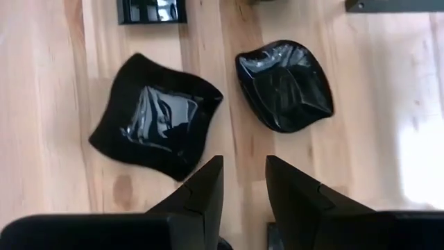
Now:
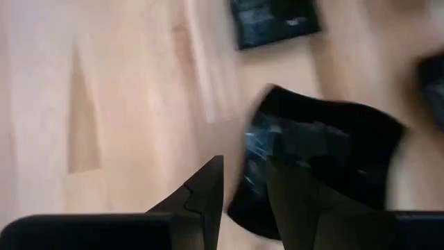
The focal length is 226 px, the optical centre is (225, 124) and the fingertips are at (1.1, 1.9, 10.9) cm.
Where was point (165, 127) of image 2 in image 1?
[48, 77]
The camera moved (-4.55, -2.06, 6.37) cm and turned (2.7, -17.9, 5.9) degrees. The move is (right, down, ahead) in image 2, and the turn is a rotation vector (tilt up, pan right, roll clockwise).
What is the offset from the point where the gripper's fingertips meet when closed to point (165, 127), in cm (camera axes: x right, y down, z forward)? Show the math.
In image 1: (48, 77)
Lens distortion: small, but the parallax is too slight for a reliable depth
Depth by eye ~ 17.8 cm
Right of the camera = (x - centre x) * depth / focal length = (165 - 225) * 17.8 / 226 = -4.7 cm
Down from the camera = (y - centre y) * depth / focal length = (127 - 124) * 17.8 / 226 = 0.2 cm
From the fingertips = (right, down, depth) - fingertips = (-4.7, 0.2, 17.8) - (1.1, 1.9, 10.9) = (-5.8, -1.7, 6.9) cm
Between the fingers? no
